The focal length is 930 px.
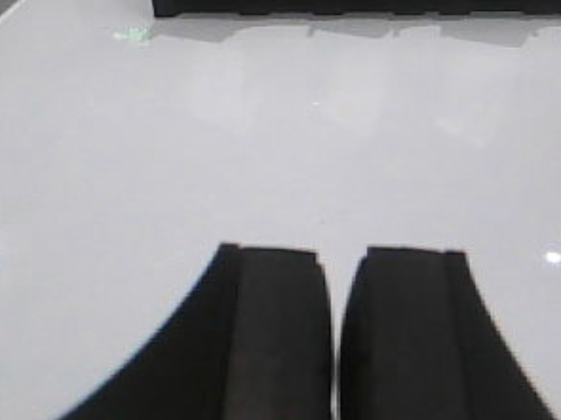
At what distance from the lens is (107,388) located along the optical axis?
88 millimetres

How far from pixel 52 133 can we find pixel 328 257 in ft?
0.694

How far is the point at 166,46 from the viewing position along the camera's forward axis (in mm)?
658

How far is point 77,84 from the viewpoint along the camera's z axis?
0.612 m

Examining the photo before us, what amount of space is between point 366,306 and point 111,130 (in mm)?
468

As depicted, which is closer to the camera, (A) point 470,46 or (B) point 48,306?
(B) point 48,306

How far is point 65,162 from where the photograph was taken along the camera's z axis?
0.525m

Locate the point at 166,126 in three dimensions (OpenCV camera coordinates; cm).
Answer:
(-6.7, -5.0, 55.4)

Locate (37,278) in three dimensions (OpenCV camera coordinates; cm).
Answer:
(-10.9, 3.0, 43.5)

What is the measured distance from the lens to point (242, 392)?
0.287 feet

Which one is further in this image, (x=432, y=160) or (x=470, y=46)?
(x=470, y=46)

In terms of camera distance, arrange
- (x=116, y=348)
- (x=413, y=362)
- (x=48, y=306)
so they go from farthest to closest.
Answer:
(x=48, y=306)
(x=116, y=348)
(x=413, y=362)

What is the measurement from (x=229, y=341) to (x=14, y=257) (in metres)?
0.375

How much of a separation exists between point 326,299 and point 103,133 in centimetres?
46.3

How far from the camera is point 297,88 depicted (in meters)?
0.587

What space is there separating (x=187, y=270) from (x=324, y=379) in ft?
1.123

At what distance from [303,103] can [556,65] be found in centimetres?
16.8

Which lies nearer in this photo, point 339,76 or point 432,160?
point 432,160

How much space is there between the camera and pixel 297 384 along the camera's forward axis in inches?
3.52

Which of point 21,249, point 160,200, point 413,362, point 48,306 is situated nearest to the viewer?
point 413,362

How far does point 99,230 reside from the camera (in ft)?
1.525

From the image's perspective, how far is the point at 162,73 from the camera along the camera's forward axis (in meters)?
0.621

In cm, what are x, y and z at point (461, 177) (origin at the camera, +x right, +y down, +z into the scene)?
(9.4, -1.7, 48.1)
